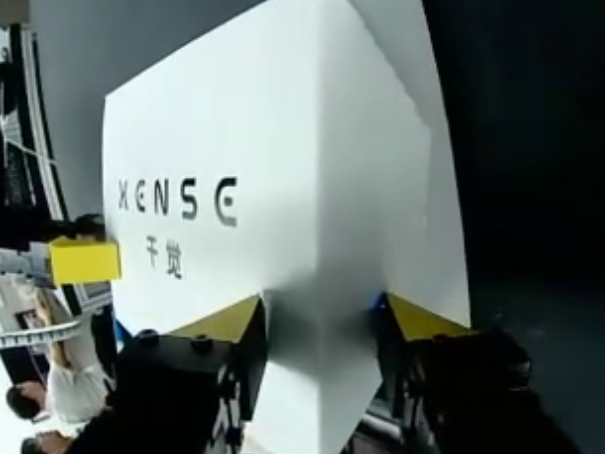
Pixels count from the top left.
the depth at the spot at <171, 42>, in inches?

9.4 in.

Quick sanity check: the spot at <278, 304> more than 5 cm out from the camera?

yes

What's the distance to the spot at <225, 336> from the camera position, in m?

It's roughly 0.091 m from the lens.

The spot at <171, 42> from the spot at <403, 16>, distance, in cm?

My estimate is 18.3 cm.

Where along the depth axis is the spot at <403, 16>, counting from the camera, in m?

It's roughly 0.105 m from the lens.

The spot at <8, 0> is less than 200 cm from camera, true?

yes

